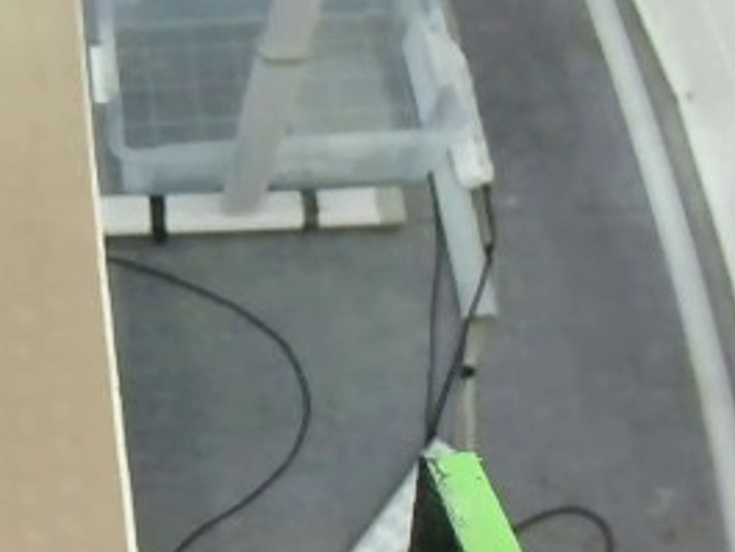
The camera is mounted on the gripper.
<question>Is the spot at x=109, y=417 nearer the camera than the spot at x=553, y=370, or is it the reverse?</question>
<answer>the spot at x=109, y=417</answer>
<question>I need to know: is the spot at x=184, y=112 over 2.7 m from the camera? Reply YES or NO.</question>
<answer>NO</answer>
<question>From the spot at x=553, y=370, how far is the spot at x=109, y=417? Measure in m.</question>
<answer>1.12 m</answer>
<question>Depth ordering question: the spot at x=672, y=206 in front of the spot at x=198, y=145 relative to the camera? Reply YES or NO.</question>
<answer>NO</answer>
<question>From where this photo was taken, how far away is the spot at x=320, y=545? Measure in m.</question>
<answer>1.32 m</answer>
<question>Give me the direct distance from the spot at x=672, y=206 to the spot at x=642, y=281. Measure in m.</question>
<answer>0.15 m</answer>
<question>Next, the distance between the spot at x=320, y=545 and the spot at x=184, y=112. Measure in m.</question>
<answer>0.66 m</answer>
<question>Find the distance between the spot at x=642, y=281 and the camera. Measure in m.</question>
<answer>1.59 m</answer>
